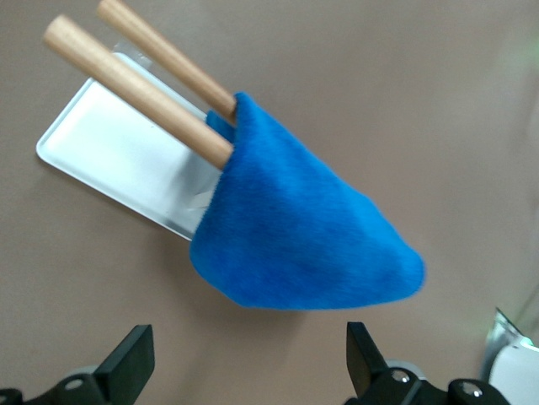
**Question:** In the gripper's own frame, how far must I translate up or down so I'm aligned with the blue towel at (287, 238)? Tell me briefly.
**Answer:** It's 0.041 metres up.

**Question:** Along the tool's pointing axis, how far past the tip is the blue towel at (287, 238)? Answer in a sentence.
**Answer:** In the gripper's forward direction, the gap from the tips to the blue towel at (287, 238) measures 0.029 metres.

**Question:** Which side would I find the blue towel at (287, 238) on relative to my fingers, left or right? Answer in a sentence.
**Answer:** To grasp the blue towel at (287, 238), the jaws have to slide right.

